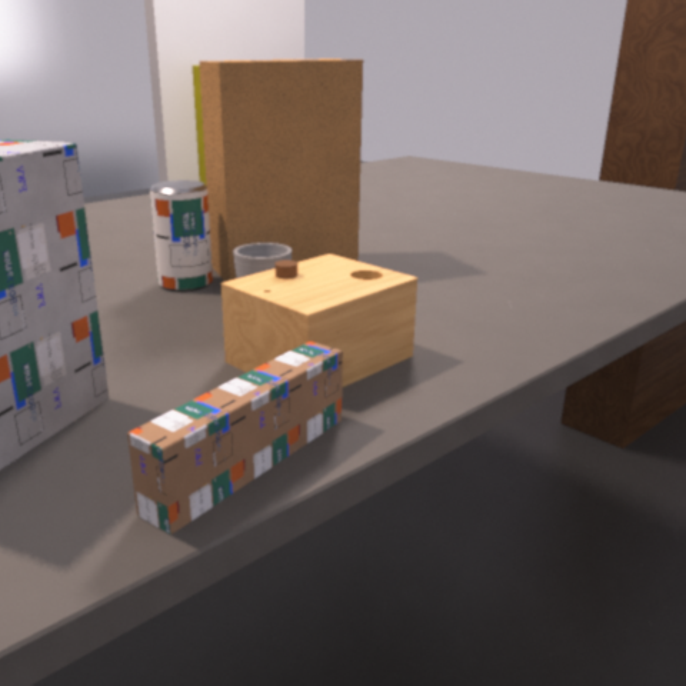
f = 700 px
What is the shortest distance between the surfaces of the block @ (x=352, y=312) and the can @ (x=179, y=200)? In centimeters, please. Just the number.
19
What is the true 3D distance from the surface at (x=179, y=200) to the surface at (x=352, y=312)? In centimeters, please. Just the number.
31
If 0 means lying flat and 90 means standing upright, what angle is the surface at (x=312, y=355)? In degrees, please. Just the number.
0
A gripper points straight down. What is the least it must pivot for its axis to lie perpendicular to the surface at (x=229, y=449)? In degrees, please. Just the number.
90
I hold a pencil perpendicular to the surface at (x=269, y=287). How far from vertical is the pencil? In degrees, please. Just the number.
0
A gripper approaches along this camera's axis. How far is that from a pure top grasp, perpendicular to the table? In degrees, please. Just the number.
67
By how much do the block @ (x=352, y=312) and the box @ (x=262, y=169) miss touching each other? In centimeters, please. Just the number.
16
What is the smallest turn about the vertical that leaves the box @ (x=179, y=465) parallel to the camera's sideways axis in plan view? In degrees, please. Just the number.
55
